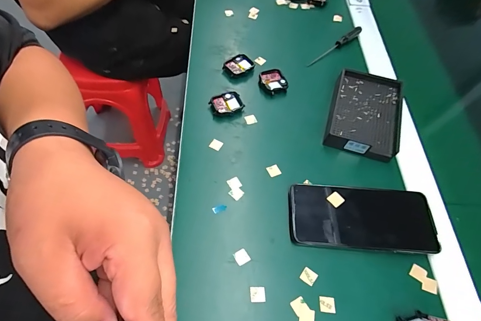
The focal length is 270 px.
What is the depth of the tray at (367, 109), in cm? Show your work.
Endpoints: (376, 76), (358, 154)
Real size ~ 11.7 cm
Size in pixels = sqrt((376 - 358)**2 + (154 - 76)**2) = 80 px
Depth = focal length * real size / size in pixels = 270 * 11.7 / 80 = 39.5 cm
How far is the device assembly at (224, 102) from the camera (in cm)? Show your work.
Endpoints: (211, 110), (241, 99)
Real size ~ 4.7 cm
Size in pixels = sqrt((241 - 211)**2 + (110 - 99)**2) = 32 px
Depth = focal length * real size / size in pixels = 270 * 4.7 / 32 = 39.7 cm
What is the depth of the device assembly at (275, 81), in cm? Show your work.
Endpoints: (258, 83), (288, 83)
Real size ~ 4.7 cm
Size in pixels = 288 - 258 = 30 px
Depth = focal length * real size / size in pixels = 270 * 4.7 / 30 = 42.3 cm
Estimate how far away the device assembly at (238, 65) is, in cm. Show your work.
Endpoints: (225, 72), (251, 59)
Real size ~ 4.6 cm
Size in pixels = sqrt((251 - 225)**2 + (72 - 59)**2) = 29 px
Depth = focal length * real size / size in pixels = 270 * 4.6 / 29 = 42.8 cm
